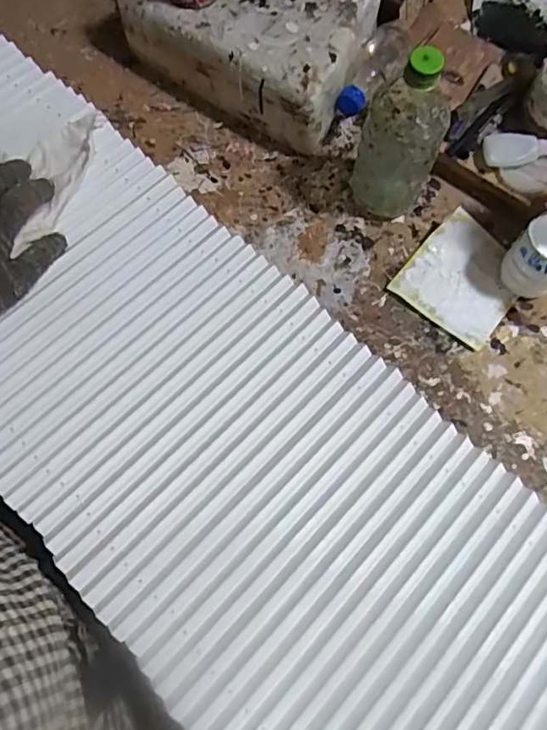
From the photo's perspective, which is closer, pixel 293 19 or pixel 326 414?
pixel 326 414

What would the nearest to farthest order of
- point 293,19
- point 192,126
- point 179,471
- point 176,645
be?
point 176,645
point 179,471
point 293,19
point 192,126

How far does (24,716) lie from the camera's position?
25.1 centimetres

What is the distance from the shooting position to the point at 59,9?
0.632 metres

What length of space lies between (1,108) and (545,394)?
23.53 inches

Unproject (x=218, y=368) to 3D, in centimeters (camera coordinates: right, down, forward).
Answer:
(-4.7, 0.3, 47.2)

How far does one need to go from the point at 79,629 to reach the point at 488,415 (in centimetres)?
41.3

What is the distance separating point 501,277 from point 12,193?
47.9 cm

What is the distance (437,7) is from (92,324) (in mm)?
569

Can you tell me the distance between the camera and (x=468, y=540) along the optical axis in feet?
1.429

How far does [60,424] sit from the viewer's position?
448mm

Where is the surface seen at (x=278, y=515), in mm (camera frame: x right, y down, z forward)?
(3, 115, 437)

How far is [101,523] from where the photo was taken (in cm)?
42.6

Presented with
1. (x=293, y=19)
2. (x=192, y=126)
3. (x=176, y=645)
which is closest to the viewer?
(x=176, y=645)

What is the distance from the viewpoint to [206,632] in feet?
1.334

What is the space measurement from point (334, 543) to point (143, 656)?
0.156m

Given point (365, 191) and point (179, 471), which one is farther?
point (365, 191)

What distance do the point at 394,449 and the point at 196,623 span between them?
0.650ft

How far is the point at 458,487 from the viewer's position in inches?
17.70

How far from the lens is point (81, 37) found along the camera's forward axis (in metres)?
0.614

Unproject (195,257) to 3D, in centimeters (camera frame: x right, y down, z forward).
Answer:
(-7.0, -9.7, 50.1)

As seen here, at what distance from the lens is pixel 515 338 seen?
0.592 meters

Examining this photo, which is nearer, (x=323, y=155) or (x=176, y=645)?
(x=176, y=645)
